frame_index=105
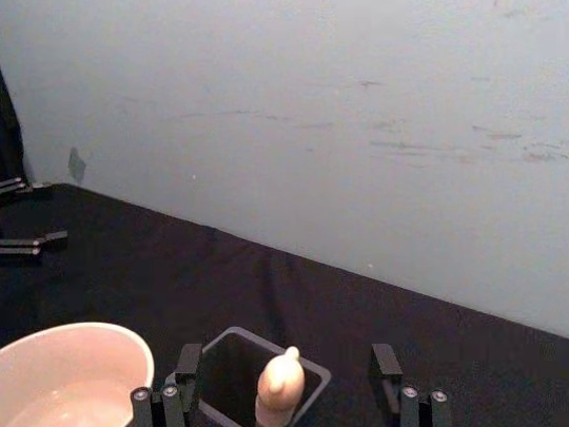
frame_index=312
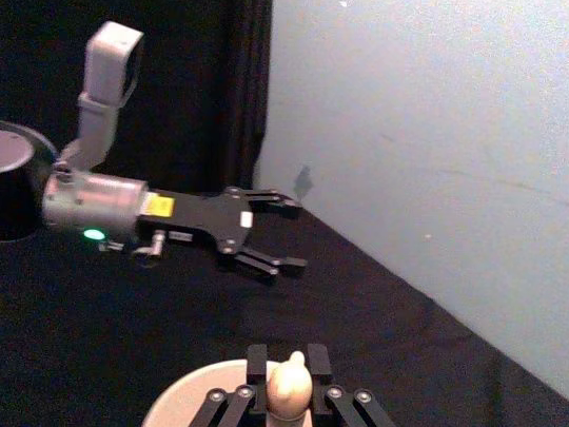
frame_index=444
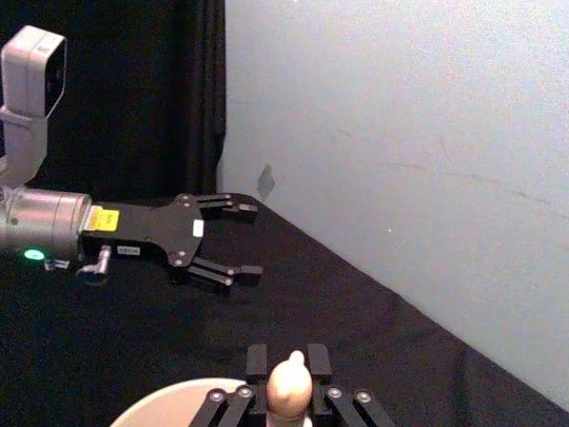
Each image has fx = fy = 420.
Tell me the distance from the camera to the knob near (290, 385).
about 0.139 m
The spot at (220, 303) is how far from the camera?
about 0.485 m
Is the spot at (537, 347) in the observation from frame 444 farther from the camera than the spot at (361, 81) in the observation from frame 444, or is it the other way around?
the spot at (361, 81) in the observation from frame 444
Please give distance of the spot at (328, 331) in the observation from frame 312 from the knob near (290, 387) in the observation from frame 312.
about 0.325 m
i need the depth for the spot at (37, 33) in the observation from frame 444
about 0.242 m
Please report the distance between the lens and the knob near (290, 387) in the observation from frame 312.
about 0.138 m
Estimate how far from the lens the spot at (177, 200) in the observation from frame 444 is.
about 0.379 m
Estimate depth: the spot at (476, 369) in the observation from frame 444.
about 0.417 m
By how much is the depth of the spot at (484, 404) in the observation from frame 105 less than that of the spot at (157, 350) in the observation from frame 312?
0.060 m
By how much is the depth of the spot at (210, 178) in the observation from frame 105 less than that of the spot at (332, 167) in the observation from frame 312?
0.151 m
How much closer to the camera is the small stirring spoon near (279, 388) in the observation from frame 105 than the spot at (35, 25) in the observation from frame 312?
0.610 m
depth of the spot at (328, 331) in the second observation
about 0.451 m
